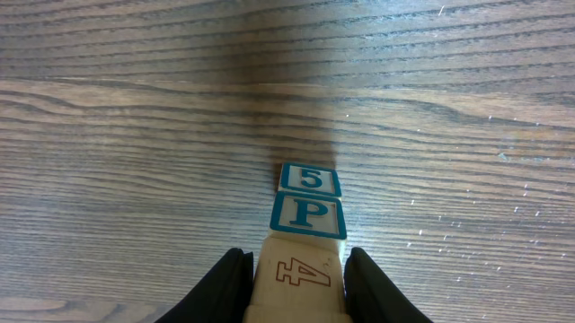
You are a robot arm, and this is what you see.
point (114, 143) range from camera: 16.1 centimeters.
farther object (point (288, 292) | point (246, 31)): Point (246, 31).
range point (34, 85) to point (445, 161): 22.1 centimeters.
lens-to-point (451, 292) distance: 19.5 centimeters.
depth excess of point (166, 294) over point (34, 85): 5.8 centimeters.
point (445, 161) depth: 15.7 centimeters.
